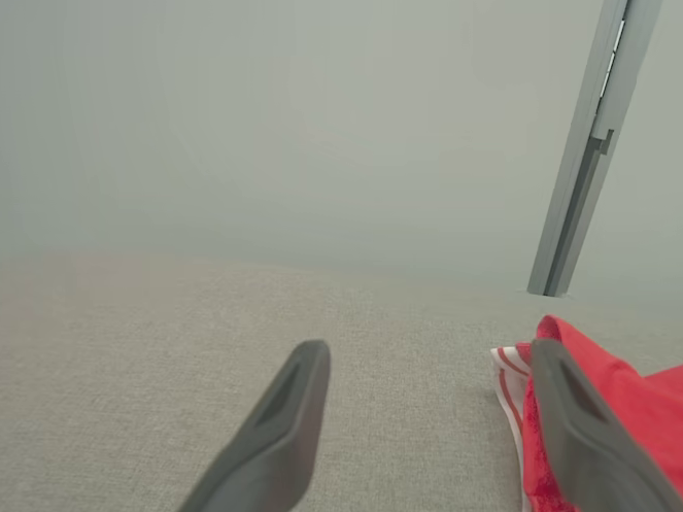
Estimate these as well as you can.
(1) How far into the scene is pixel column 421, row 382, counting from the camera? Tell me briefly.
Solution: Maybe 316 millimeters.
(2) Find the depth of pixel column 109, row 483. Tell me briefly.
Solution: 242 millimeters from the camera.
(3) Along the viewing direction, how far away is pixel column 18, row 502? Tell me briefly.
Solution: Depth: 233 millimeters.
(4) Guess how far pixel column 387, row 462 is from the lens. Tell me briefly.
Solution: 253 millimeters.
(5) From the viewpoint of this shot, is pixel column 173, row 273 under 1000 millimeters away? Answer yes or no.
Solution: Yes.
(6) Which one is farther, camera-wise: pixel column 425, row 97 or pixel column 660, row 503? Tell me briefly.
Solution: The farther one is pixel column 425, row 97.
